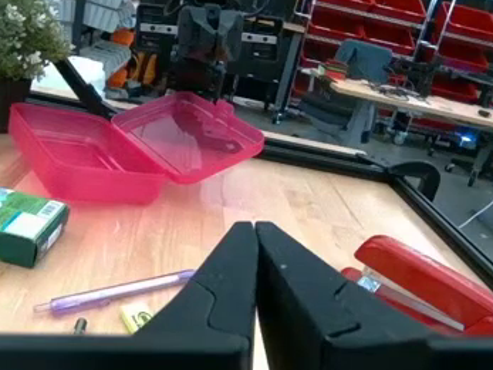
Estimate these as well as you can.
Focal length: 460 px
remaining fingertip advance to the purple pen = 0.198 metres
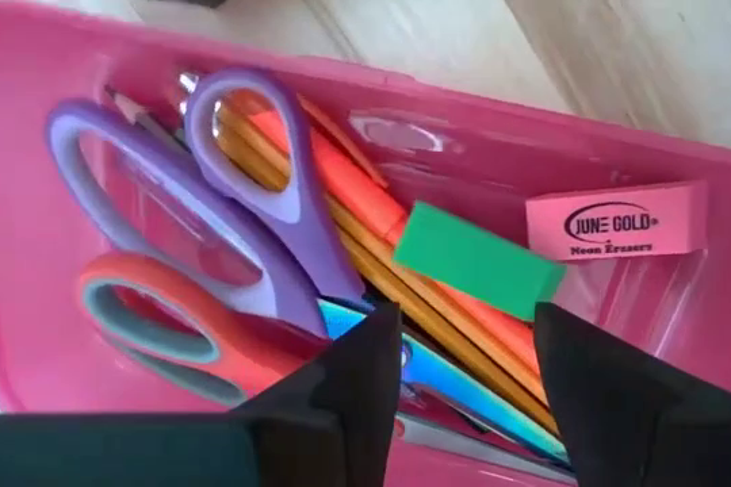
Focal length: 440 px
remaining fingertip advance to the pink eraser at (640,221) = 0.022 metres
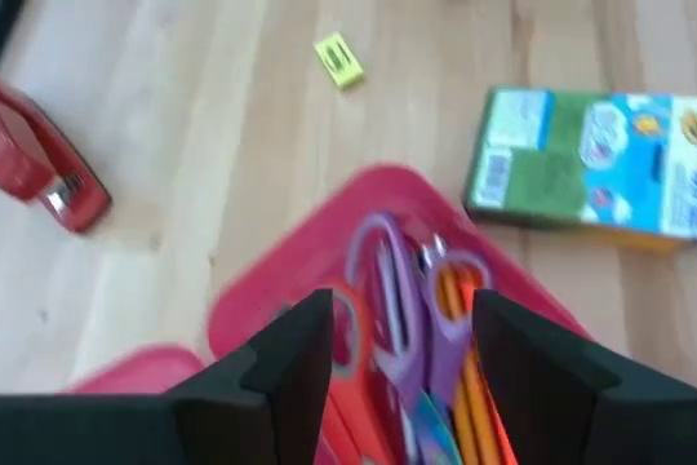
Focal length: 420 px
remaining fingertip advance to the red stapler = 0.176 metres
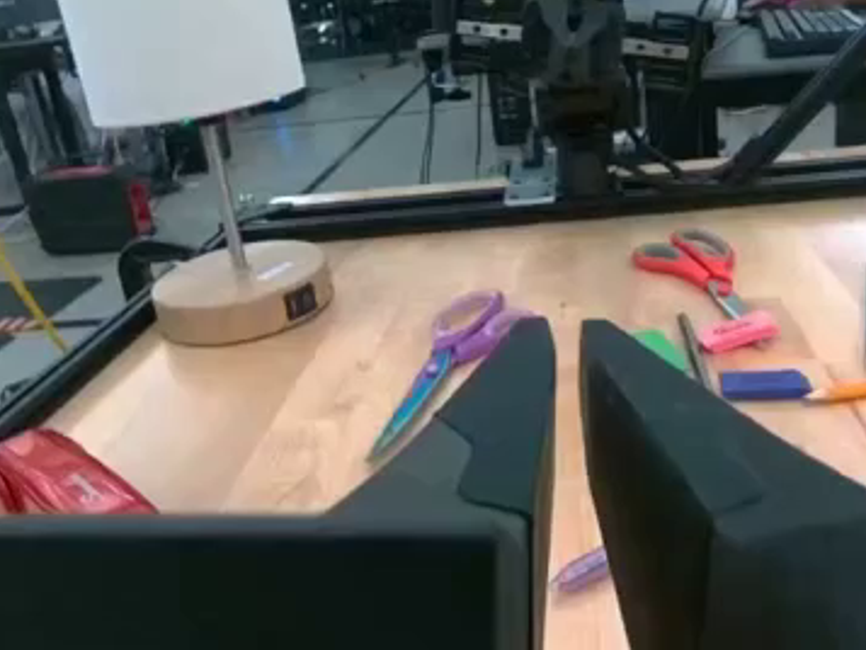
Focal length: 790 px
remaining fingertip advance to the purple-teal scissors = 0.390 metres
